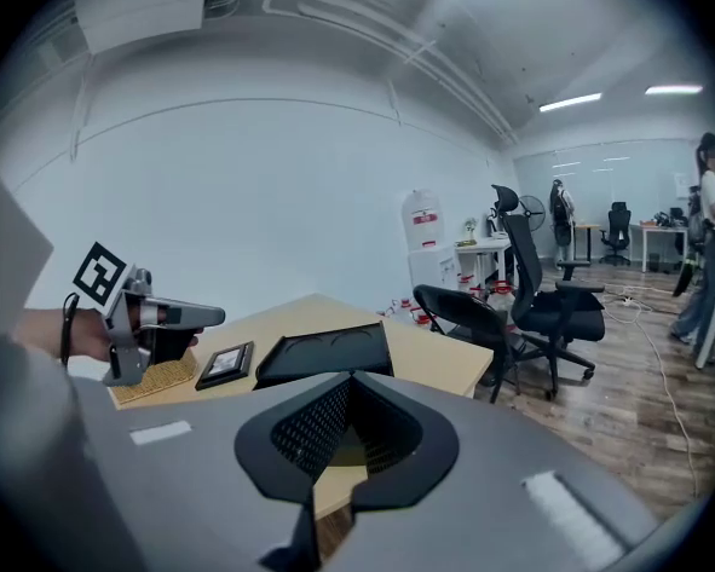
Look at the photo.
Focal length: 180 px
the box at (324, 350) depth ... 341 mm
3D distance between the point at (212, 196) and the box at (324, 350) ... 1005 mm
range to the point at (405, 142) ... 1451 mm
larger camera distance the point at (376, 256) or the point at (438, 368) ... The point at (376, 256)
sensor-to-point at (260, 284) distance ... 942 mm
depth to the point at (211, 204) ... 756 mm
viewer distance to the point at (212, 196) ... 752 mm
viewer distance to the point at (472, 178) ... 2165 mm
